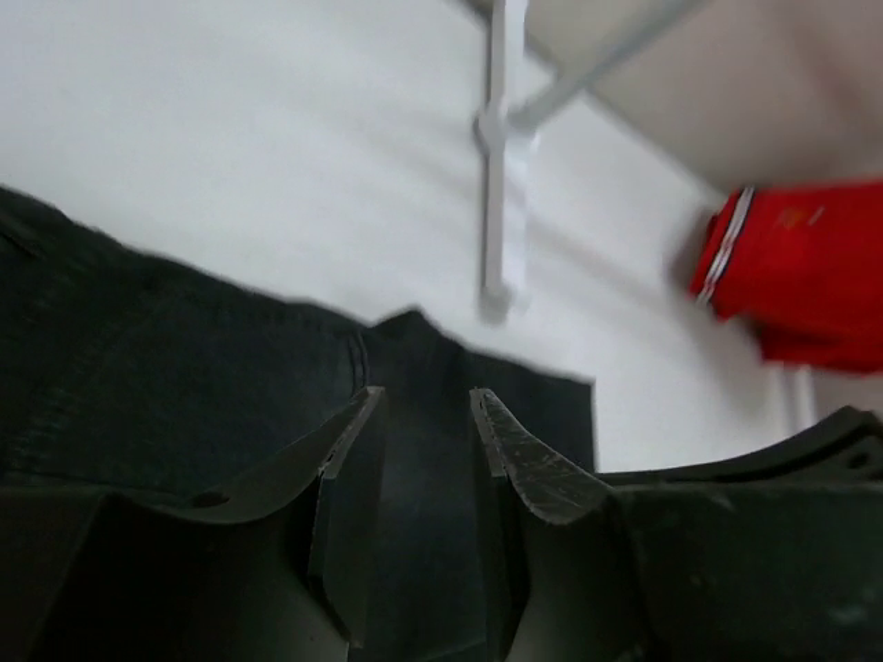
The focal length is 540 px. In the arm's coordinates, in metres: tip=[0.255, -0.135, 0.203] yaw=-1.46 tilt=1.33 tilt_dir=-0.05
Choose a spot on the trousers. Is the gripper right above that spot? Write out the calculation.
Trousers: at (155, 378)
Going straight down, the gripper lands at: (239, 479)
Error right in the picture ≈ -0.053 m
Error up in the picture ≈ 0.044 m
Picture right, in the arm's axes = (cos(yaw), sin(yaw)) = (cos(-1.46), sin(-1.46)) = (0.111, -0.994)
Picture up, in the arm's axes = (-sin(yaw), cos(yaw)) = (0.994, 0.111)
Move = error right × picture right + error up × picture up = -0.053 × (0.111, -0.994) + 0.044 × (0.994, 0.111) = (0.038, 0.058) m
New position = tip + move = (0.255, -0.135) + (0.038, 0.058) = (0.293, -0.077) m
Length of the move = √(0.038² + 0.058²) = 0.069 m
Lined up (within 0.02 m)? 0.069 ≥ 0.02, so no
